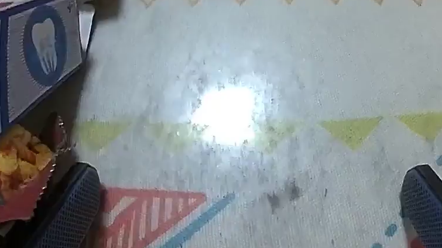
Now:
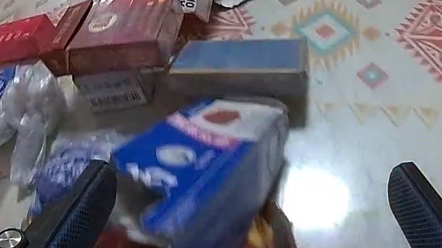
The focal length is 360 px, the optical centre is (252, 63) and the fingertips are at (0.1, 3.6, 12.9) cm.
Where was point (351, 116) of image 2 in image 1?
out of view
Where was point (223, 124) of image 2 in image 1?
out of view
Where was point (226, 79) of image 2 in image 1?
out of view
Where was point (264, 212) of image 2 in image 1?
[44, 134]
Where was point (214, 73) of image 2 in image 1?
out of view
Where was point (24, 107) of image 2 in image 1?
out of view
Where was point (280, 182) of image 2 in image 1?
[79, 93]
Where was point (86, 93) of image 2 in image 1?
out of view
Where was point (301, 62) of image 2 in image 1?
out of view
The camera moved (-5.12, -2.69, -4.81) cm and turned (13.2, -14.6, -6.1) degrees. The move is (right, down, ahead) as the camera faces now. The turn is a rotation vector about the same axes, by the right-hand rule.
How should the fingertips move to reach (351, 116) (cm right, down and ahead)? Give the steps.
Match in image 1: out of view, so can't triangulate
Depth by eye ≈ 21.4 cm
Right of the camera ≈ 6.1 cm
Down from the camera ≈ 3.2 cm
From the fingertips = (right, down, depth) − fingertips = (6.1, 3.2, 21.4) − (0.1, 3.6, 12.9) = (6.0, -0.4, 8.5) cm
Is that point where the fingertips would close? no
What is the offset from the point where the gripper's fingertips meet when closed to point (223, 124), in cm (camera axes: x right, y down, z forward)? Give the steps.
Match in image 1: out of view, so can't triangulate
Depth by eye ≈ 16.3 cm
Right of the camera = (x − centre x) × depth ÷ focal length = (223 − 252) × 16.3 ÷ 360 = -1.3 cm
Down from the camera = (y − centre y) × depth ÷ focal length = (124 − 63) × 16.3 ÷ 360 = 2.8 cm
From the fingertips = (right, down, depth) − fingertips = (-1.3, 2.8, 16.3) − (0.1, 3.6, 12.9) = (-1.4, -0.8, 3.4) cm
Is that point where the fingertips would close? no
